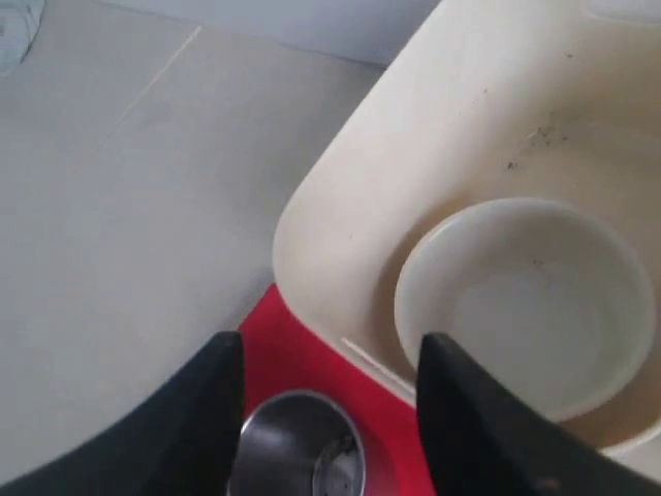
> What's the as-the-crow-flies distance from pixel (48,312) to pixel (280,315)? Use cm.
28.1 centimeters
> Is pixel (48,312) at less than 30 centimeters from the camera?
no
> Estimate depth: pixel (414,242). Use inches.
13.3 inches
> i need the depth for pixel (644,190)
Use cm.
32.0 centimeters
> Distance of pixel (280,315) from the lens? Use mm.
381 millimeters
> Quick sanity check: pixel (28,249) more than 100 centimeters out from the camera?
no
